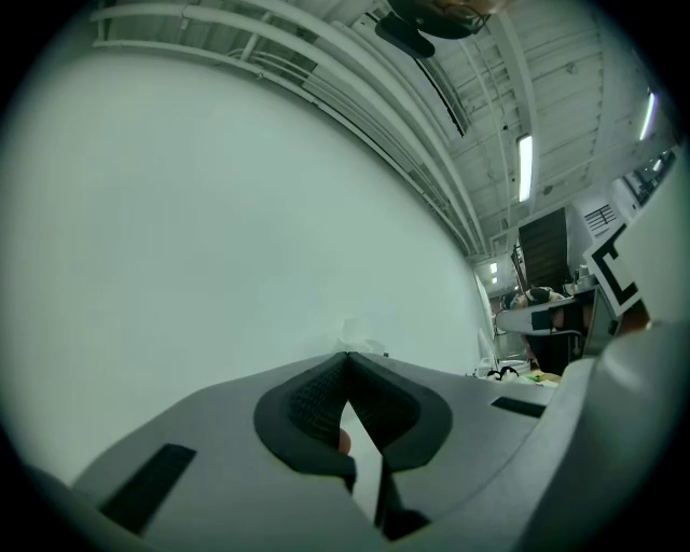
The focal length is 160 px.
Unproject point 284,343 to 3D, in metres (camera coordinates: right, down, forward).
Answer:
(-0.138, 0.158, 0.340)

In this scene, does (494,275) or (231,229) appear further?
(494,275)

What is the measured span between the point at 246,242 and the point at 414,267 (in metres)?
0.90

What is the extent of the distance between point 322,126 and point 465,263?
128.35 inches

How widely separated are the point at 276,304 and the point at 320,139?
93.6cm

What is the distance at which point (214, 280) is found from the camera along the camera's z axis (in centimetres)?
28.6

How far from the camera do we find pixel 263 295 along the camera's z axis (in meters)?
0.35

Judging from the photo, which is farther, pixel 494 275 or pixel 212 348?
pixel 494 275

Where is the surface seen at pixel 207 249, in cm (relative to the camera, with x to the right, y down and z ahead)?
(-30.2, -5.3, 29.3)

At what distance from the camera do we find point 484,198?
84.32 inches

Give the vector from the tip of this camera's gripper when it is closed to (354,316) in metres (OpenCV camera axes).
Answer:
(0.020, 0.081, 0.390)

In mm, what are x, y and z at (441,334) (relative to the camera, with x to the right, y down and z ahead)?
(633, 403, 942)

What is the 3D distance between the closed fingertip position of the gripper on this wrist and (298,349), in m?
0.30

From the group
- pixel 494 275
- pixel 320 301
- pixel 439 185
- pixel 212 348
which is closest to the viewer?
pixel 212 348

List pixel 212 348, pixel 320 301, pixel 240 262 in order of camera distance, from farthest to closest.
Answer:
pixel 320 301 → pixel 240 262 → pixel 212 348

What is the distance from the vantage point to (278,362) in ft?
1.04

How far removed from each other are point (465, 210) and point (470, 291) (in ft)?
4.33

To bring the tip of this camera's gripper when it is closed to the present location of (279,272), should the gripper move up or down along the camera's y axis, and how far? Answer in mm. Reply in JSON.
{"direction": "up", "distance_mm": 57}

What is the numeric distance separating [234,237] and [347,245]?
37.4 centimetres

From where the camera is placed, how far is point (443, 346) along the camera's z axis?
920 mm

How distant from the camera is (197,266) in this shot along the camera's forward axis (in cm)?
27.2

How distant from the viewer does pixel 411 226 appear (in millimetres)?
1178

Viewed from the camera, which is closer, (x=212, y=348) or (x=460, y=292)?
(x=212, y=348)

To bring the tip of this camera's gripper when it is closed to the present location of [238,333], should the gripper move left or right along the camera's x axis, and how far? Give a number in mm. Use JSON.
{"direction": "left", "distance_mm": 225}

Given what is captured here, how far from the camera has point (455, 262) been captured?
201.1 centimetres

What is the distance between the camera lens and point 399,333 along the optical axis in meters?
0.63

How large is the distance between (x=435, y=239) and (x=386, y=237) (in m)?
1.05
